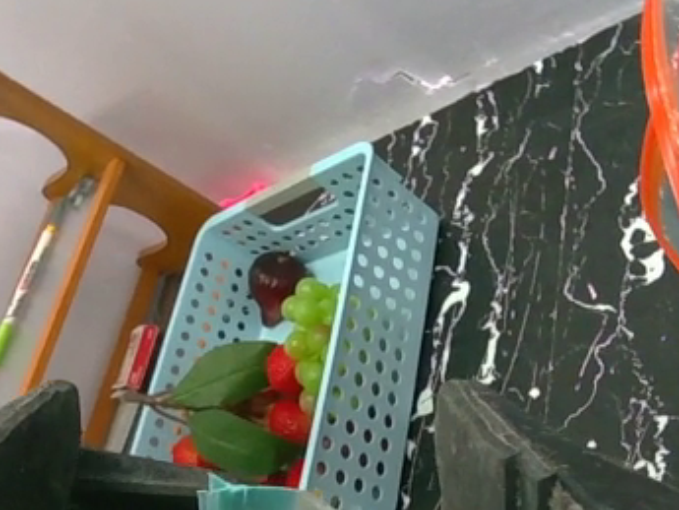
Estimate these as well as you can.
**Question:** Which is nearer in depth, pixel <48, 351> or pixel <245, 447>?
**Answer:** pixel <245, 447>

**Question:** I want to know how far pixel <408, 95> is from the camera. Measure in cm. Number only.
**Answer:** 65

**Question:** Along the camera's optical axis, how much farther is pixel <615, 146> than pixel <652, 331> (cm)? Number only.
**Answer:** 8

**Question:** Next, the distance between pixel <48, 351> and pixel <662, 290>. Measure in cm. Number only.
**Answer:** 44

